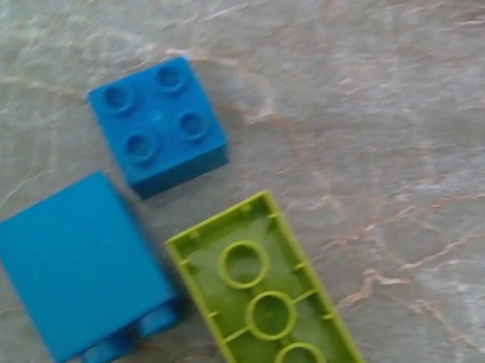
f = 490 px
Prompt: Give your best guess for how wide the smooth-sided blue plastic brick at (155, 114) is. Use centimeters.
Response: 3.1

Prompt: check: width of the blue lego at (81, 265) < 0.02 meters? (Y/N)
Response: N

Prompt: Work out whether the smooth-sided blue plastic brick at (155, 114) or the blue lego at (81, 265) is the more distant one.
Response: smooth-sided blue plastic brick

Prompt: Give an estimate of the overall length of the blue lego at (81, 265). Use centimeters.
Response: 4.5

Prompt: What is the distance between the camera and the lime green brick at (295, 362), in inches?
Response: 5.3

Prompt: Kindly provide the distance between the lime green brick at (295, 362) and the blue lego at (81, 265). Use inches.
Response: 2.4

